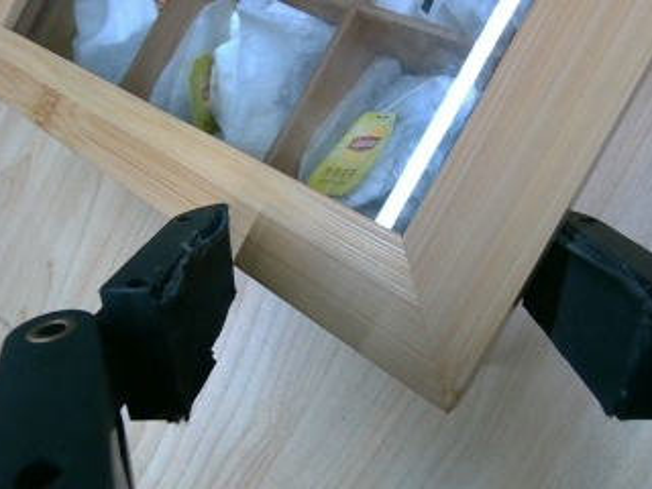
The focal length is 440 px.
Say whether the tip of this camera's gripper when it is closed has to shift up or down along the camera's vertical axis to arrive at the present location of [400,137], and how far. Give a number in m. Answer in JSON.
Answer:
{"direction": "up", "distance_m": 0.032}

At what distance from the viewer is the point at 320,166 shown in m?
0.140

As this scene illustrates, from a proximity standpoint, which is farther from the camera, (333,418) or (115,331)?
(333,418)

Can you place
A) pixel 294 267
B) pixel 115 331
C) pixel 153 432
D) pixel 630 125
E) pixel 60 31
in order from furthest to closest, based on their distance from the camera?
1. pixel 153 432
2. pixel 60 31
3. pixel 630 125
4. pixel 294 267
5. pixel 115 331

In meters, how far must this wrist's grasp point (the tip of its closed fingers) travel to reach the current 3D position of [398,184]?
0.020

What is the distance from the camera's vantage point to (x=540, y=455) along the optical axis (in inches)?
6.09

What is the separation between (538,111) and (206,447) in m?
0.200

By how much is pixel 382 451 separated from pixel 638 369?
12.9 cm

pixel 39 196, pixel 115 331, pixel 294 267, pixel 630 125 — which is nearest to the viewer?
pixel 115 331

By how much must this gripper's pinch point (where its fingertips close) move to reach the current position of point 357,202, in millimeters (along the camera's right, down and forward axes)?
(-8, -13, 9)

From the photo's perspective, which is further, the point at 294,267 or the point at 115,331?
the point at 294,267

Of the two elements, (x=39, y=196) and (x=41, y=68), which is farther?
(x=39, y=196)

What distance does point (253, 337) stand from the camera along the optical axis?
0.209 metres

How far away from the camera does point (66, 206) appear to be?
270mm

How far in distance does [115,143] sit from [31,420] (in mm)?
101

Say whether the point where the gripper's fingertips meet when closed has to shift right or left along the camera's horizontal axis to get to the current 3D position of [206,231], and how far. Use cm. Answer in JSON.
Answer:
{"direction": "left", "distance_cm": 4.1}

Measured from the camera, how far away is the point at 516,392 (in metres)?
0.162

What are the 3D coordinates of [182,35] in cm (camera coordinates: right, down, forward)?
(-5.2, -7.5, 16.2)

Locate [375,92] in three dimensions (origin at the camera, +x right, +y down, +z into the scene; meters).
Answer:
(0.017, -0.051, 0.147)

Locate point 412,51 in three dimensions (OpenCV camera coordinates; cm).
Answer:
(2.7, -5.9, 13.4)

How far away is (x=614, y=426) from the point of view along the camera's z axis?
14.7 centimetres

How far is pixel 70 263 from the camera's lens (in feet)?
0.858

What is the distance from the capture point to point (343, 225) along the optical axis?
3.74 inches

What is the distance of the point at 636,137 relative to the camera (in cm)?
16.1

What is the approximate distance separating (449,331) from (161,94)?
13.2 centimetres

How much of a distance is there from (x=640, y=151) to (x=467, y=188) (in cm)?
12.0
